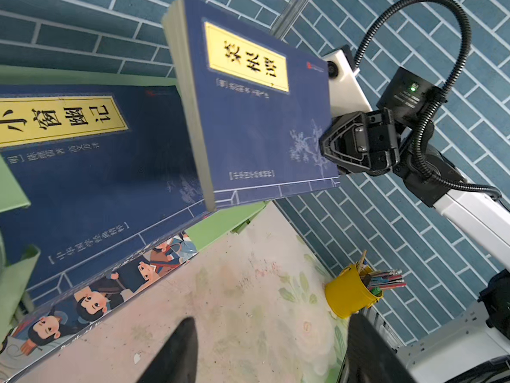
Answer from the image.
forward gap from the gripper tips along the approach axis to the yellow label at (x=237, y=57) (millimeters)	160
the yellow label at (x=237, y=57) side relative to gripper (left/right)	left
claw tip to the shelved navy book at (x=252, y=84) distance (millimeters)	166
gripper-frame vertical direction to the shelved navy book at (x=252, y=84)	up
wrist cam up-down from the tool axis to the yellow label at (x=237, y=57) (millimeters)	up 55
